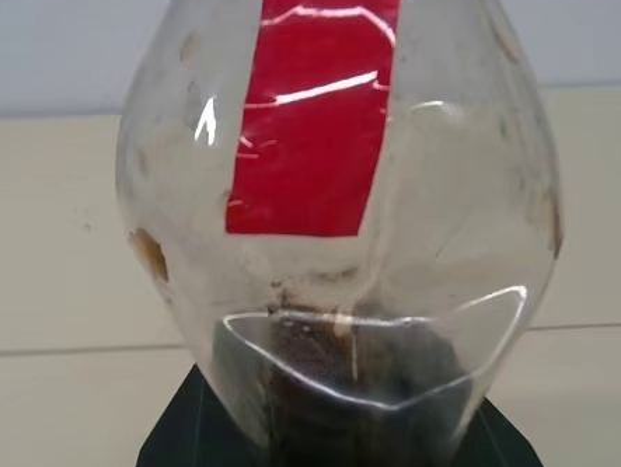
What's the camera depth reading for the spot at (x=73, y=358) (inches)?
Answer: 8.1 inches.
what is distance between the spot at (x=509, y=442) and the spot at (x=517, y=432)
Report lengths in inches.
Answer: 0.1 inches.
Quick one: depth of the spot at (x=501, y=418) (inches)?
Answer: 2.9 inches.
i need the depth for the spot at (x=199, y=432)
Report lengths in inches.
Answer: 2.6 inches.
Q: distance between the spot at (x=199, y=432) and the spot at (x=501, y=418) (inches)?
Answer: 1.6 inches.
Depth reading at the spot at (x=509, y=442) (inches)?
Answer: 2.8 inches.
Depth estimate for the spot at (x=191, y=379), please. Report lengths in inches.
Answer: 2.8 inches.
